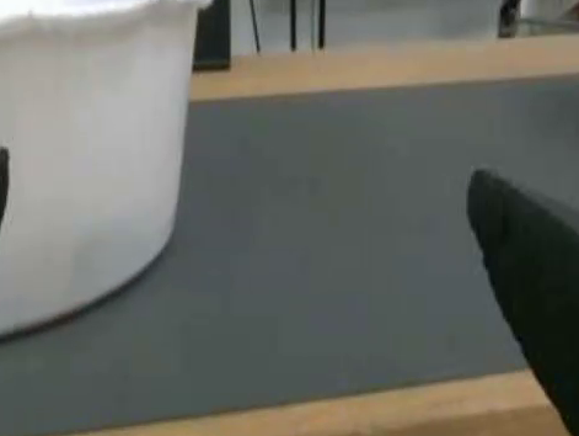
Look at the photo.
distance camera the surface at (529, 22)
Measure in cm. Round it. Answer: 226 cm
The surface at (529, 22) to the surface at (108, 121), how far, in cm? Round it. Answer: 227 cm
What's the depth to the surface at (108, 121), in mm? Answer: 227 mm
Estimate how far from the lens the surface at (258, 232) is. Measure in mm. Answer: 335 mm
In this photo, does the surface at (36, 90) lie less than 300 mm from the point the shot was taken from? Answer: Yes
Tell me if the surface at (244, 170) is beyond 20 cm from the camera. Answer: Yes
